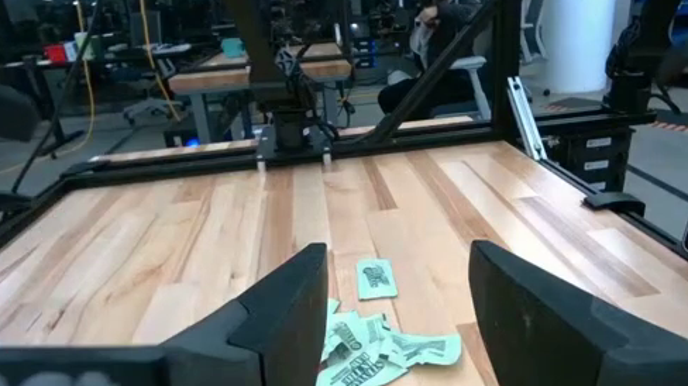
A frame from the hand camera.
How far back from point x=119, y=324 is point x=301, y=85 along the optical axis? Tell me briefly.
0.301m, approximately.

How far back from point x=20, y=119 is point x=329, y=264 along the optical axis? Tell me briefly.
0.195m, approximately.

How far back from point x=450, y=334 is point x=145, y=316 along the optical axis? Tell me briefly.
0.066m, approximately.

Report the depth value at point x=440, y=293. Tell me briefly.
Maybe 0.397m.

